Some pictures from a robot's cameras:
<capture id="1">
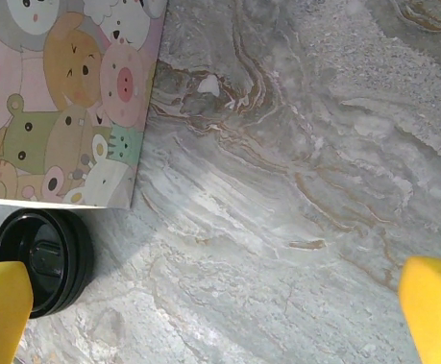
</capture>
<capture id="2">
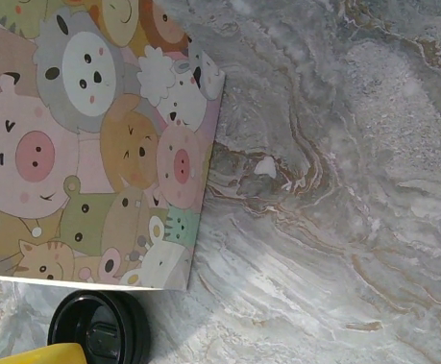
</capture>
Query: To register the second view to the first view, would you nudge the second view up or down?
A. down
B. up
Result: B.
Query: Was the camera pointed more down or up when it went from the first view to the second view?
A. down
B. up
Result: B.
